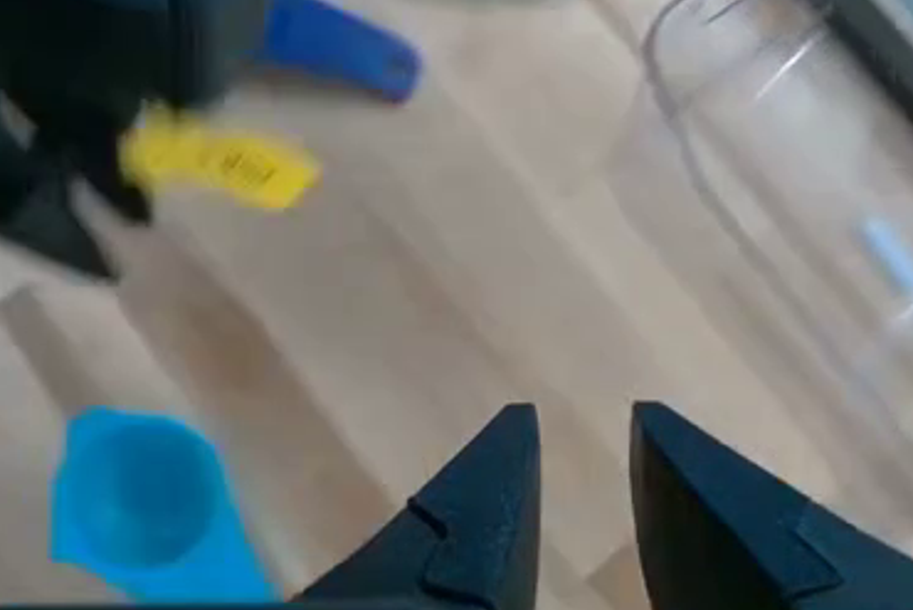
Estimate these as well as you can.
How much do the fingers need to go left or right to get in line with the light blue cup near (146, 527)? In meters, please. left by 0.157
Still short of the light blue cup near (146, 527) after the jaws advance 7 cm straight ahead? Yes
